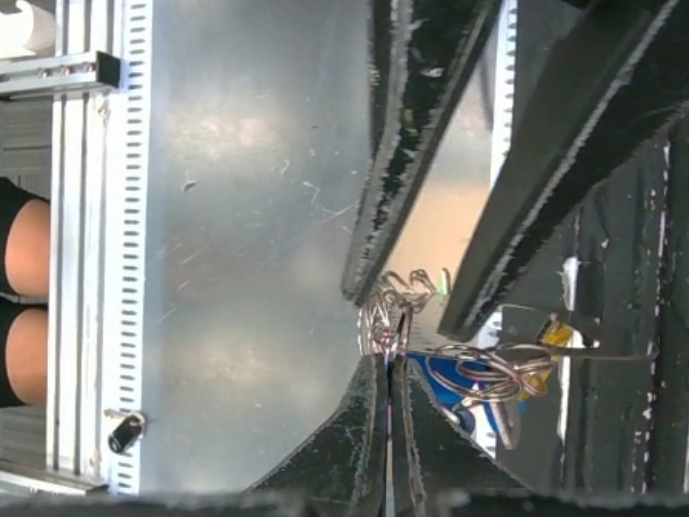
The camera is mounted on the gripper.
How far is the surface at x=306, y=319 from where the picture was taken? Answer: Approximately 22.9 inches.
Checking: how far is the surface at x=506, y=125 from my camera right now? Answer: Approximately 19.9 inches.
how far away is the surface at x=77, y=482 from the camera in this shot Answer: Approximately 26.9 inches.
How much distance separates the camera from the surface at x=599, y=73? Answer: Approximately 3.9 inches.
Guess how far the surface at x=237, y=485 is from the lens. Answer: Approximately 24.1 inches.
